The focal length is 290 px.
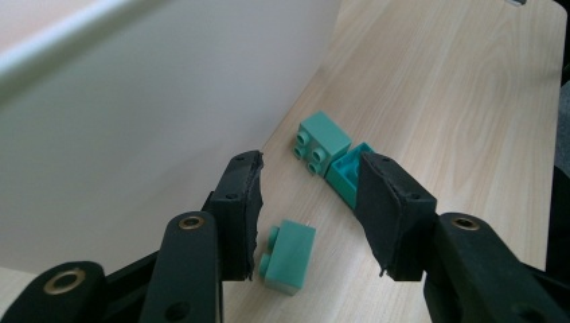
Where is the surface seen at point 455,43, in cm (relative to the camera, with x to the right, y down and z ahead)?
(17.8, -12.3, 30.3)

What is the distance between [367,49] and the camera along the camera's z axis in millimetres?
285

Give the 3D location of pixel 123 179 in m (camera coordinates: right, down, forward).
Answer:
(-0.053, 0.006, 0.096)

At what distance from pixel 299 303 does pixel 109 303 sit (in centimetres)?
12.6

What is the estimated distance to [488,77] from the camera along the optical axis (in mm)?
280

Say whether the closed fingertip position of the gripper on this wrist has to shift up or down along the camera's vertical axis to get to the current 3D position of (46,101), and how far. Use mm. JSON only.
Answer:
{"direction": "up", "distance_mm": 18}

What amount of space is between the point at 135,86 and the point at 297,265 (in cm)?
11.3

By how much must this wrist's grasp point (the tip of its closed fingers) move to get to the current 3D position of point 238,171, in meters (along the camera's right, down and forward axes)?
(-0.023, -0.004, -0.027)

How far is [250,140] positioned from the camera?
0.593 ft

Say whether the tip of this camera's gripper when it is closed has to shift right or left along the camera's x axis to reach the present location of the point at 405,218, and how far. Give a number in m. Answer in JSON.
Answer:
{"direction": "right", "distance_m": 0.021}

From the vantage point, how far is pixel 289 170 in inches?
8.20

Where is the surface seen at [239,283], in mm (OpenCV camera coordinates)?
(-26, 70, 168)

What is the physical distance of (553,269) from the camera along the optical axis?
9.80 inches

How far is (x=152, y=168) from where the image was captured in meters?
0.106

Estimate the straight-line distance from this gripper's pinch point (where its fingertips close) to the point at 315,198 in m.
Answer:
0.088

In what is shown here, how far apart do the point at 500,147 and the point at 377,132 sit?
104 mm

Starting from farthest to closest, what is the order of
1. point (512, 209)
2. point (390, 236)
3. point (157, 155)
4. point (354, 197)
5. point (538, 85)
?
point (538, 85)
point (512, 209)
point (354, 197)
point (157, 155)
point (390, 236)

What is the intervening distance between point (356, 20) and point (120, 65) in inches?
11.78

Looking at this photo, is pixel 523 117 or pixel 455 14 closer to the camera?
pixel 523 117

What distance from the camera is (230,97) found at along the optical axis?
0.129 metres

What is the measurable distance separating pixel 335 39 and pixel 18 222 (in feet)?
0.931

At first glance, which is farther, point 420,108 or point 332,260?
point 420,108

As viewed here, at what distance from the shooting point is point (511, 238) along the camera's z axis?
197 mm

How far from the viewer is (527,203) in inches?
8.34

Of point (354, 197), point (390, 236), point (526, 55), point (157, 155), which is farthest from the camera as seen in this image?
point (526, 55)

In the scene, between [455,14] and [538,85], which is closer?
[538,85]

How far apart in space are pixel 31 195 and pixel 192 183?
70mm
